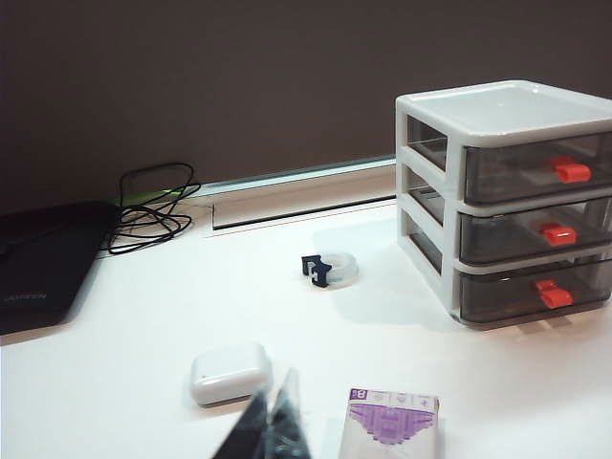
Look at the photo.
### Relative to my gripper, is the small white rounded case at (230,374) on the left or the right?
Left

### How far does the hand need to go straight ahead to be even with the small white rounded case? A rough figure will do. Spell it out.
Six inches

